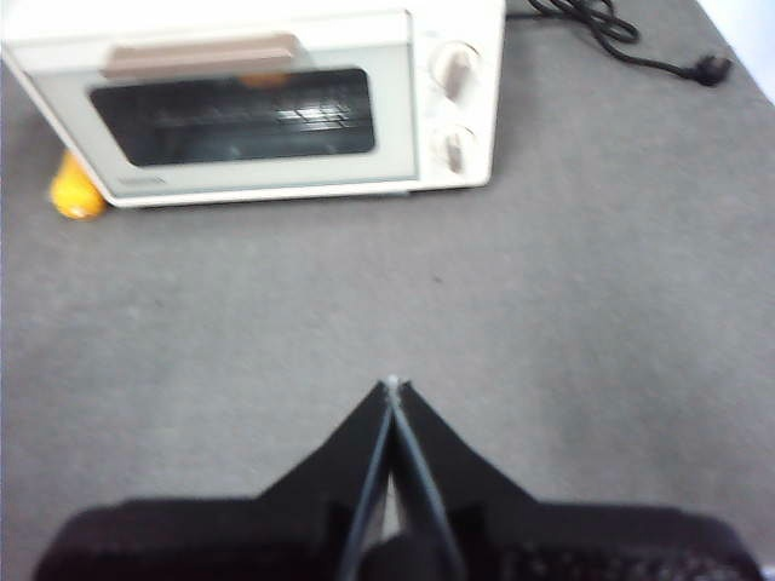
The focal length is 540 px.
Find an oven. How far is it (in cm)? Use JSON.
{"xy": [262, 102], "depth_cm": 43.2}
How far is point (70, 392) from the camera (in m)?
0.440
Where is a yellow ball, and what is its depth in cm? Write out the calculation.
Position in the image: (75, 191)
Edges: (57, 170), (90, 218)
Apparent size = √((90 - 57)² + (218 - 170)²) = 58 px
Real size ≈ 5.4 cm
Depth = focal length × real size / apparent size = 540 × 5.4 / 58 = 50.3 cm
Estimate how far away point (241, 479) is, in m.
0.395
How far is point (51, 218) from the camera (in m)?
0.546
